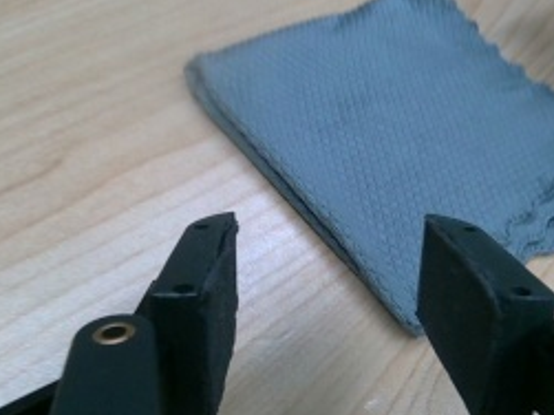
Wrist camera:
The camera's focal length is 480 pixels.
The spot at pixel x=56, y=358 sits 11.6 cm from the camera.
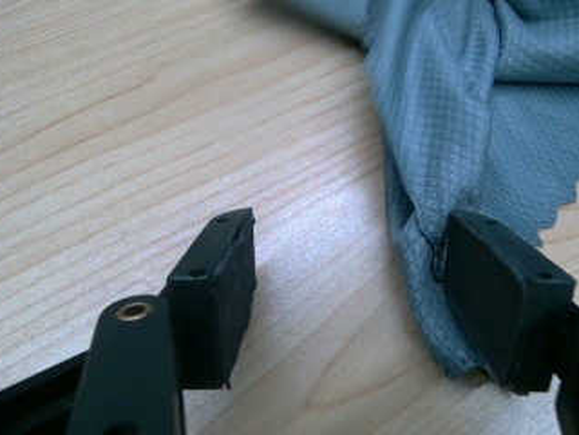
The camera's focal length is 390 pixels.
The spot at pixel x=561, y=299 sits 6.2 cm from the camera.
